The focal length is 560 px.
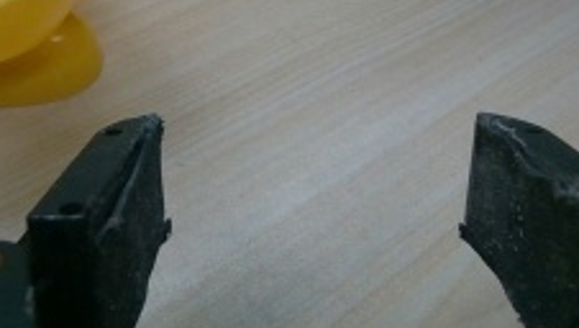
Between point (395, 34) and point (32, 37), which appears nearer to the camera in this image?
point (32, 37)

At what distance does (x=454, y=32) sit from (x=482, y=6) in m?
0.02

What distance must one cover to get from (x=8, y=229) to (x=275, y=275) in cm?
6.6

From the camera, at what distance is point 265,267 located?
0.14 metres

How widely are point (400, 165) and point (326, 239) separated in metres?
0.03

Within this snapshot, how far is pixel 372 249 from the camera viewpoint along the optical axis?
147mm

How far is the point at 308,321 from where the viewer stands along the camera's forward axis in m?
0.13

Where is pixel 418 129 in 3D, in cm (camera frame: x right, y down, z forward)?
(3.9, -1.1, 17.0)

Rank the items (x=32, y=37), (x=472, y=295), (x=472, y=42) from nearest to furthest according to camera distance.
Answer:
(x=32, y=37) → (x=472, y=295) → (x=472, y=42)

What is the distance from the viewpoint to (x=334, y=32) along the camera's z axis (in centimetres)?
18.8

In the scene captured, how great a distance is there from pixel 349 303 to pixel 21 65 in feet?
0.34

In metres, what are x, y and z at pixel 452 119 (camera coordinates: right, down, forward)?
(0.050, -0.014, 0.174)

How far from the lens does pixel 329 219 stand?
15.0cm

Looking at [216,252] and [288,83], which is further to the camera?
[288,83]

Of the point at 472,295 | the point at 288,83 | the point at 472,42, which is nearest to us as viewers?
the point at 472,295

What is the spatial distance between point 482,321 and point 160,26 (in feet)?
0.42

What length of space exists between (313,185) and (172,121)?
44 mm

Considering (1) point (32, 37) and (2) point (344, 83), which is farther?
(2) point (344, 83)

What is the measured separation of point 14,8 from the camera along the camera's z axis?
110 millimetres

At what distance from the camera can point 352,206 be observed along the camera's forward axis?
0.15m

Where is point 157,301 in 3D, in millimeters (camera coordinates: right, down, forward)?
(-31, 32, 132)

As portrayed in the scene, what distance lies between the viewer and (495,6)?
0.21 meters

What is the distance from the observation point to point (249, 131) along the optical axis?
16.1 centimetres
